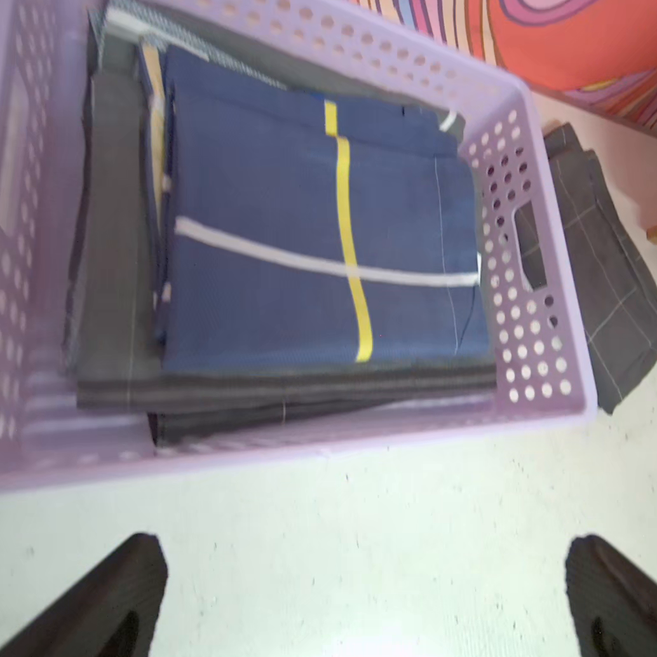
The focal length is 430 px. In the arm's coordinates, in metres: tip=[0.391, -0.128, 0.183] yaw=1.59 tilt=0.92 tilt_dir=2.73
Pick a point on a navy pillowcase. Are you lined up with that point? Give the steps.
Navy pillowcase: pixel (320, 240)
Going straight down, the gripper lands at: (214, 513)
Gap right in the image ~ 0.038 m
Gap up in the image ~ 0.146 m
Image right, in the arm's axes = (cos(yaw), sin(yaw)) = (cos(1.59), sin(1.59)) = (-0.019, 1.000)
Image up, in the arm's axes = (-sin(yaw), cos(yaw)) = (-1.000, -0.019)
Move = gap right * image right + gap up * image up = 0.038 * (-0.019, 1.000) + 0.146 * (-1.000, -0.019) = (-0.147, 0.035) m
New position = tip + move = (0.391, -0.128) + (-0.147, 0.035) = (0.244, -0.093) m
Length of the move = sqrt((-0.147)**2 + 0.035**2) = 0.151 m
Lined up (within 0.02 m)? 0.151 >= 0.02, so no
